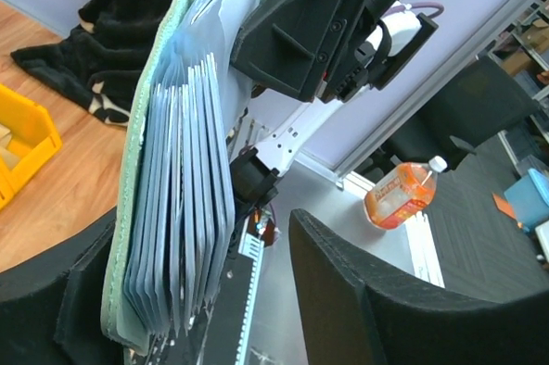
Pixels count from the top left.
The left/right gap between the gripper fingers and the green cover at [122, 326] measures 0.021 m left.
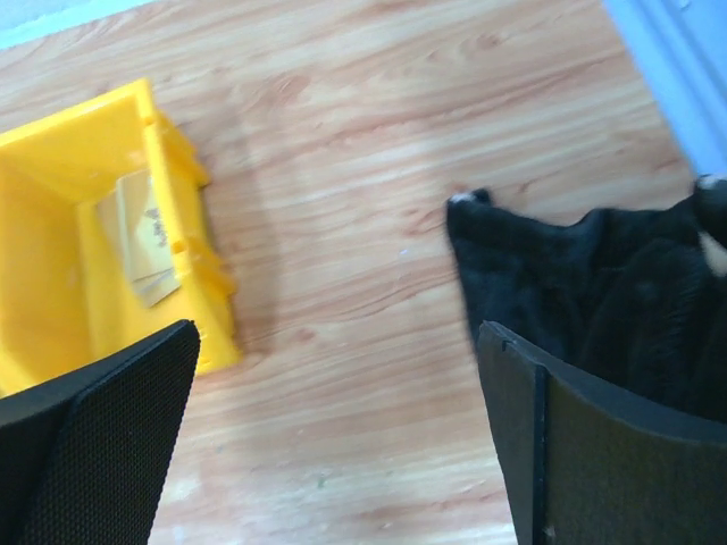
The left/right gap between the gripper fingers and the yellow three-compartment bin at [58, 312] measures 0.188 m left.
